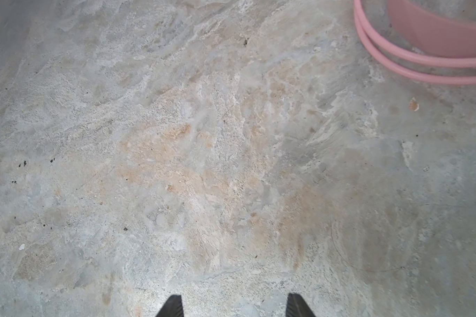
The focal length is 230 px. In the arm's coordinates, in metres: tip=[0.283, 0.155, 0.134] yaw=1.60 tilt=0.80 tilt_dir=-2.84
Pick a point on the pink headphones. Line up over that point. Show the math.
Pink headphones: pixel (454, 32)
Where the gripper would land: (266, 276)
Offset right in the picture ≈ 0.152 m
Offset up in the picture ≈ 0.167 m
Picture right, in the arm's axes = (cos(yaw), sin(yaw)) = (cos(1.60), sin(1.60)) = (-0.029, 1.000)
Picture up, in the arm's axes = (-sin(yaw), cos(yaw)) = (-1.000, -0.029)
Move = offset right × picture right + offset up × picture up = 0.152 × (-0.029, 1.000) + 0.167 × (-1.000, -0.029) = (-0.171, 0.147) m
New position = tip + move = (0.283, 0.155) + (-0.171, 0.147) = (0.112, 0.302) m
Length of the move = √((-0.171)² + 0.147²) = 0.225 m
Already lined up (within 0.02 m)? 0.225 ≥ 0.02, so no
